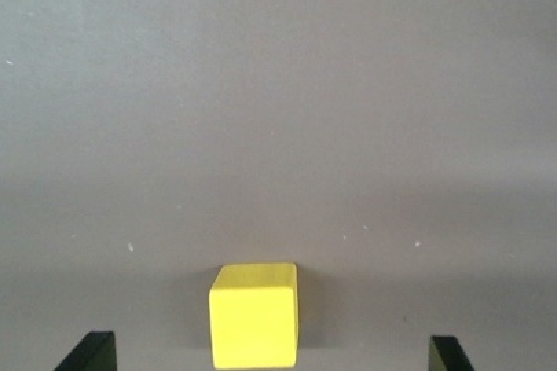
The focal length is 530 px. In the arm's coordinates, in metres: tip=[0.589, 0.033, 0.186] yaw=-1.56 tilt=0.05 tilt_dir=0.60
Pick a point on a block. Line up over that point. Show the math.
Block: at (256, 315)
Going straight down, the gripper lands at: (301, 222)
Gap right in the image ≈ -0.025 m
Gap up in the image ≈ -0.045 m
Image right, in the arm's axes = (cos(yaw), sin(yaw)) = (cos(-1.56), sin(-1.56)) = (0.011, -1.000)
Image up, in the arm's axes = (-sin(yaw), cos(yaw)) = (1.000, 0.011)
Move = gap right * image right + gap up * image up = -0.025 * (0.011, -1.000) + (-0.045) * (1.000, 0.011) = (-0.045, 0.025) m
Target = tip + move = (0.589, 0.033) + (-0.045, 0.025) = (0.544, 0.058) m
Distance to move = sqrt((-0.045)^2 + 0.025^2) = 0.051 m
Lined up already (within 0.02 m)? 0.051 >= 0.02, so no
